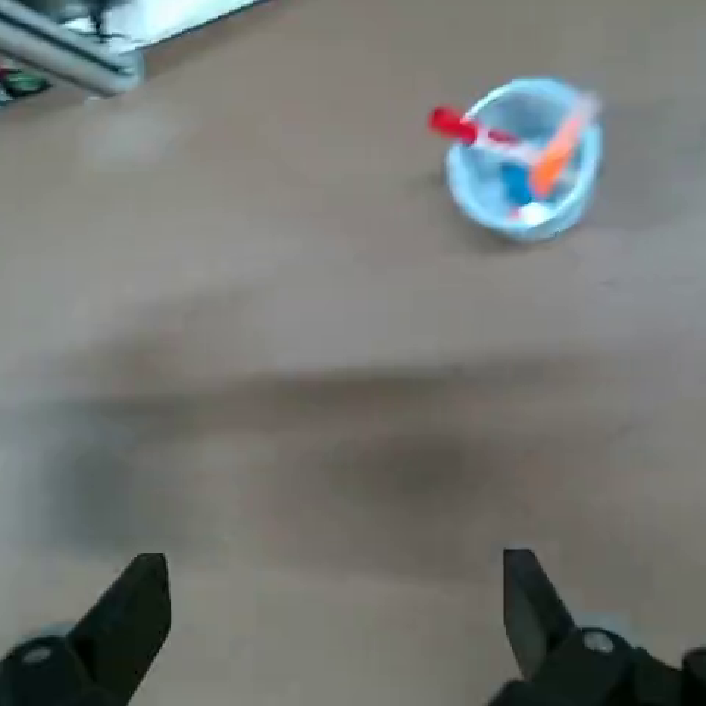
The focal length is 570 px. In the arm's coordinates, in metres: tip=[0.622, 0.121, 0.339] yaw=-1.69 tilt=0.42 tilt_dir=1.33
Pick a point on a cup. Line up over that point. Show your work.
Cup: pixel (524, 156)
Going straight down, the gripper lands at: (530, 396)
Error right in the image ≈ 0.006 m
Error up in the image ≈ 0.171 m
Image right, in the arm's axes = (cos(yaw), sin(yaw)) = (cos(-1.69), sin(-1.69)) = (-0.119, -0.993)
Image up, in the arm's axes = (-sin(yaw), cos(yaw)) = (0.993, -0.119)
Move = error right × image right + error up × image up = 0.006 × (-0.119, -0.993) + 0.171 × (0.993, -0.119) = (0.169, -0.026) m
New position = tip + move = (0.622, 0.121) + (0.169, -0.026) = (0.791, 0.095) m
Distance to move = √(0.169² + (-0.026)²) = 0.171 m
Lined up to begin with (within 0.02 m)? 0.171 ≥ 0.02, so no
